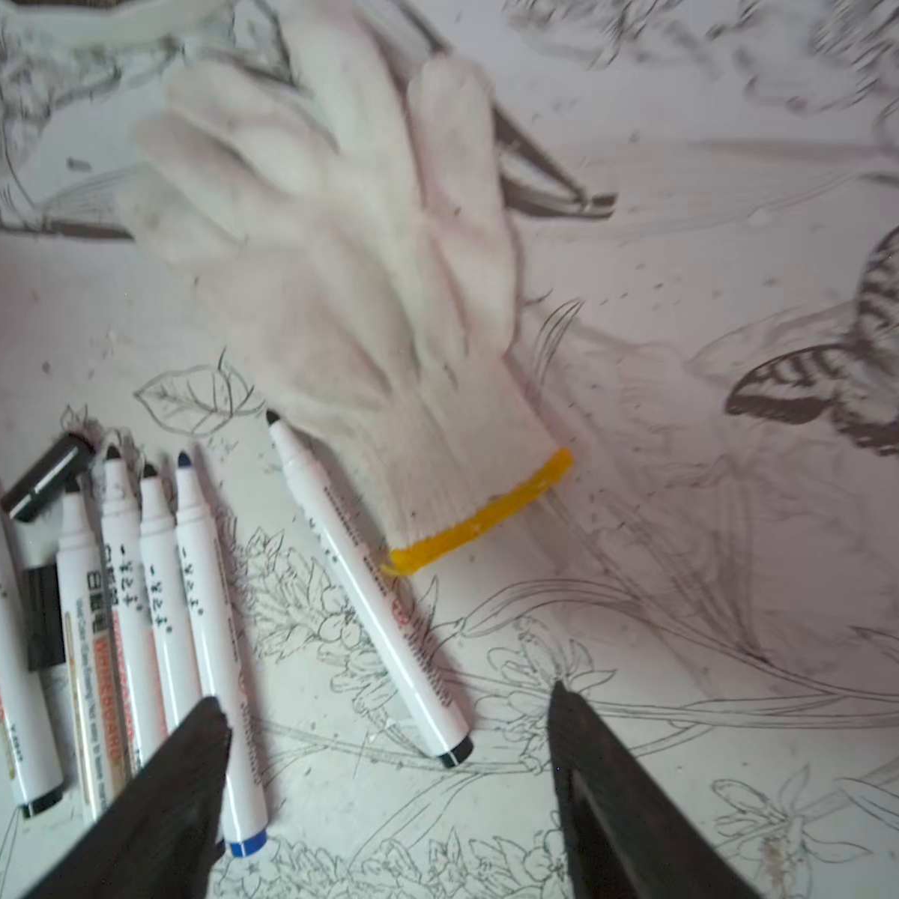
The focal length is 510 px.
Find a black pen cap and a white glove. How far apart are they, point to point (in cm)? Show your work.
Black pen cap: pixel (67, 457), depth ≈ 18.9 cm
White glove: pixel (322, 210), depth ≈ 19.3 cm
Offset across the image ≈ 12.9 cm
Depth offset = 19.3 - 18.9 = 0.4 cm
Total distance = sqrt(offset across the image^2 + depth offset^2) = sqrt(12.9^2 + 0.4^2) = 12.9 cm
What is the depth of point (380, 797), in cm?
17.3
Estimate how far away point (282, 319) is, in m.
0.190
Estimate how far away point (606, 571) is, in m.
0.173
